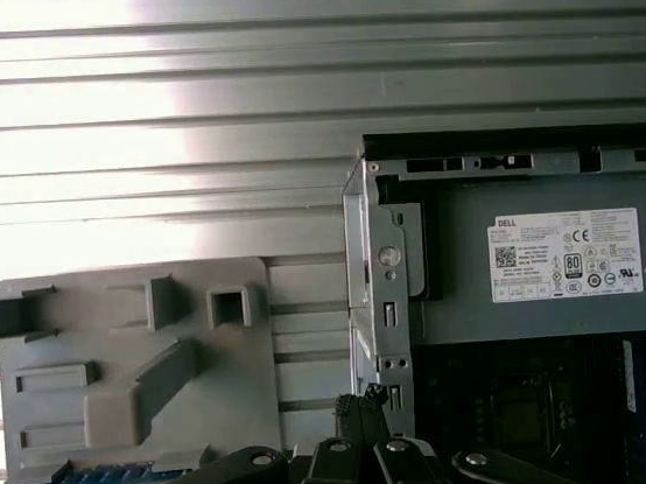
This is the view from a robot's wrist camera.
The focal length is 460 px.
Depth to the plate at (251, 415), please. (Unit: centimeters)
I'd estimate 37.4 cm.
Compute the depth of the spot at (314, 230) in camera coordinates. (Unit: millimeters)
Maybe 382 mm.
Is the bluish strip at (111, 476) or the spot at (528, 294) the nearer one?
the spot at (528, 294)
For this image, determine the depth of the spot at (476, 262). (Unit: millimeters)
Roughly 226 mm.
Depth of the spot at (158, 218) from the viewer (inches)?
About 15.0 in from the camera.
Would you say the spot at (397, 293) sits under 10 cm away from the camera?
no
